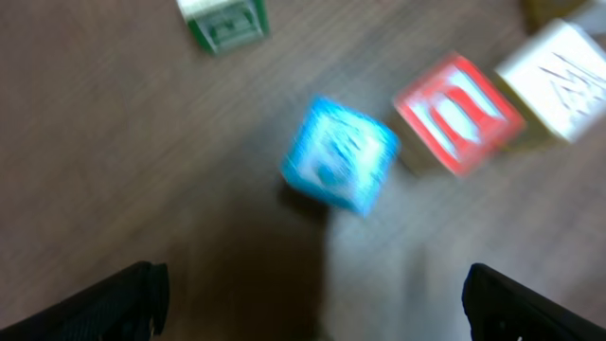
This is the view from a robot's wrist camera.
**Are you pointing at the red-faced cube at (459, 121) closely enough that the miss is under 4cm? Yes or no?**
no

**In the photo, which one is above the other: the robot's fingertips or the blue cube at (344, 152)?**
The blue cube at (344, 152) appears above the robot's fingertips in the photo.

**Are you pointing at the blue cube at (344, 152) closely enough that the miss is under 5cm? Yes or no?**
yes

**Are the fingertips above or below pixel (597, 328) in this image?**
In the image, the fingertips are above pixel (597, 328).

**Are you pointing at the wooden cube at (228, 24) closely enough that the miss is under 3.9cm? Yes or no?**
no

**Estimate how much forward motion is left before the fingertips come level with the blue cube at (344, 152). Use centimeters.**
Something like 2.3cm.

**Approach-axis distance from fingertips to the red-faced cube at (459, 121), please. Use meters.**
0.027m from the fingertips.

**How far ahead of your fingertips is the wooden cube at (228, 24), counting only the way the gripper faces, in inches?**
Roughly 2.6in ahead of the tips.

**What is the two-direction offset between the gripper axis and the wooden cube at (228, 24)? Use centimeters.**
The gripper should go 2.9cm left and 7.1cm up.

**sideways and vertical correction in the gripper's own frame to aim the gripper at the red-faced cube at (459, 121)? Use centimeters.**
It's 5.2cm right and 4.2cm up.

